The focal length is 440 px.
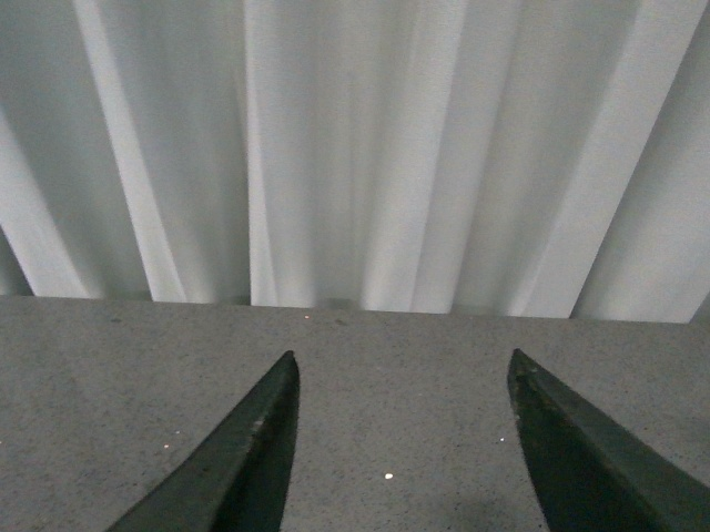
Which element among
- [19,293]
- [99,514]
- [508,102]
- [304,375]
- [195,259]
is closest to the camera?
[99,514]

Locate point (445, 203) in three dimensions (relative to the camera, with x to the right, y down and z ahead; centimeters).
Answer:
(10.1, -7.7, 49.4)

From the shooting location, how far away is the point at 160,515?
5.7 cm

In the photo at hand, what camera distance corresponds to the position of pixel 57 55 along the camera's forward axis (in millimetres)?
421

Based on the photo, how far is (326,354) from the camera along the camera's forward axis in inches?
20.58

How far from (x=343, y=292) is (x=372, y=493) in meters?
0.276

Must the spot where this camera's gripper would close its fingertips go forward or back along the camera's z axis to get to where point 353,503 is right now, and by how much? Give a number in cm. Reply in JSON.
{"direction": "forward", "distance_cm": 27.3}

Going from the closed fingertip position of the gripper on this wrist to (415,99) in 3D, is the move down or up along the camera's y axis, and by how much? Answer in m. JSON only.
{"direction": "up", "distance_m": 0.187}

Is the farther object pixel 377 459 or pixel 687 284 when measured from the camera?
pixel 687 284

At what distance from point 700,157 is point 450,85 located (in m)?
0.281

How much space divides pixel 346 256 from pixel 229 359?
0.625 feet

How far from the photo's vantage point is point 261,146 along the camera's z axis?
43.7cm

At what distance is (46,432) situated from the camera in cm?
41.3

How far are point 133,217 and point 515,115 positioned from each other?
431mm

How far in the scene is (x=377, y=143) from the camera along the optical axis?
47.6 centimetres

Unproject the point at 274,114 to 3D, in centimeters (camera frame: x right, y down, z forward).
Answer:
(-7.7, -15.1, 42.3)

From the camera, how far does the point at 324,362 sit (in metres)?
0.510

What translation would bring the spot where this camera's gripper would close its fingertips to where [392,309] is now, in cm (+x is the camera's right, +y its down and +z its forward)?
(4.1, 2.9, 48.9)

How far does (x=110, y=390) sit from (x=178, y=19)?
1.220 feet

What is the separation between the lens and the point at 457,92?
16.55 inches

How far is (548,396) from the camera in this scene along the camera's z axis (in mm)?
81

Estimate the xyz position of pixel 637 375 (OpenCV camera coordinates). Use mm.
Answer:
(335, 122, 519)

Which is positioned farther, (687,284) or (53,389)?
(687,284)

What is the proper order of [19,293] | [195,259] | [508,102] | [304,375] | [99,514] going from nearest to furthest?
1. [99,514]
2. [508,102]
3. [304,375]
4. [195,259]
5. [19,293]

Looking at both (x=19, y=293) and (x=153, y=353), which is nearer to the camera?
(x=153, y=353)

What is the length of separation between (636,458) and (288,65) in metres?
0.412

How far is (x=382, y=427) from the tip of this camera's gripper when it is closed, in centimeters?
36.5
